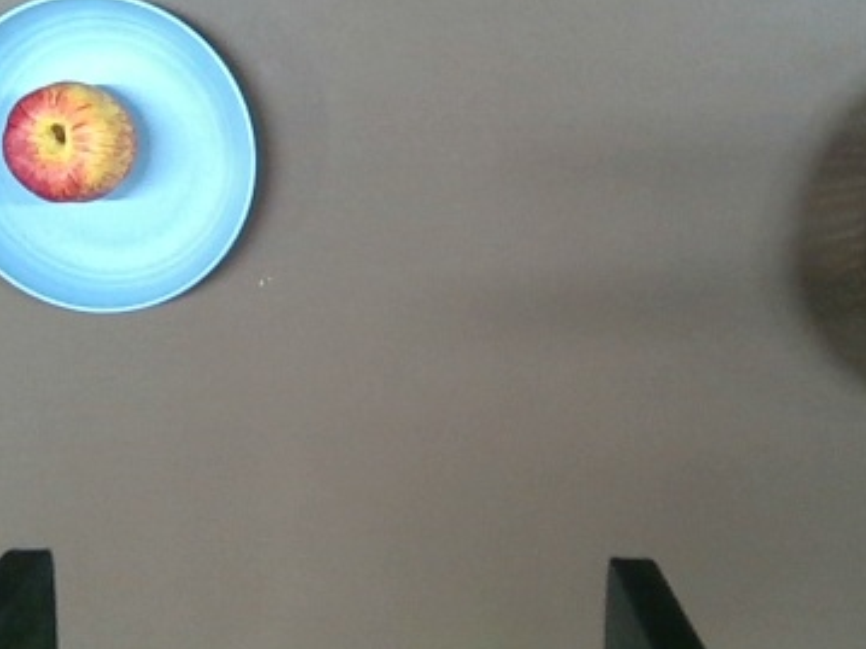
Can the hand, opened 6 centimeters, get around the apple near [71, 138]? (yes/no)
No.
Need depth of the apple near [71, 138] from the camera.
53.6 centimeters.
